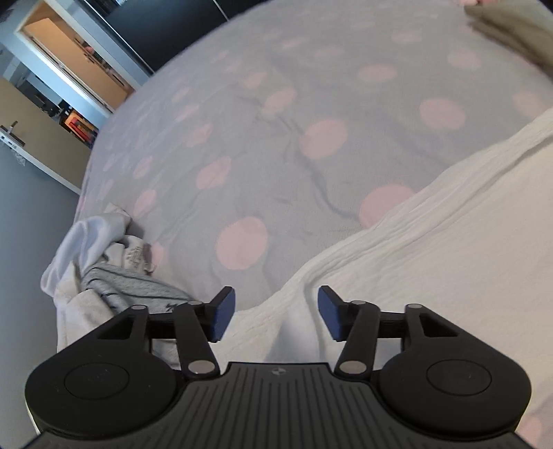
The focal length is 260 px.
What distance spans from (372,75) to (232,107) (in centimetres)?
28.7

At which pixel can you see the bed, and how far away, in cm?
(276, 103), 43.1 cm

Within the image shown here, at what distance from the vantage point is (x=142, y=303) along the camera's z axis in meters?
0.292

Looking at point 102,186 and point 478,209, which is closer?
point 478,209

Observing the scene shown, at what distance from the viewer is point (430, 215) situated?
0.238 m

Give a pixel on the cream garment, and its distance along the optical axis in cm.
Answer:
(432, 248), 22.4 cm

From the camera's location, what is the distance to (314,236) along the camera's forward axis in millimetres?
286

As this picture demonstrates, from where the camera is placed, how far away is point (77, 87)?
7.076 feet

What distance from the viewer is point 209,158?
439mm

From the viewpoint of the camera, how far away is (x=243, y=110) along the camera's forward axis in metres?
0.466

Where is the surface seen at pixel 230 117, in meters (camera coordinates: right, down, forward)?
(-0.096, -0.224, 0.475)

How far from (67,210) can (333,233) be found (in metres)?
1.901

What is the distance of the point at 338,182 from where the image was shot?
30.3 centimetres

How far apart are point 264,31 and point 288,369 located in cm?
92.8

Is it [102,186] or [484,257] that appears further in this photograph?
[102,186]

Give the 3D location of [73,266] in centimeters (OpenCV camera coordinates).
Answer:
(-35.4, 6.3, 33.9)

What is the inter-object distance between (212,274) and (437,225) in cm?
27.5

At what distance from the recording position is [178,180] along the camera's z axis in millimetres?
453

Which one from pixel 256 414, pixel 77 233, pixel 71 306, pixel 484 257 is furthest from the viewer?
pixel 77 233
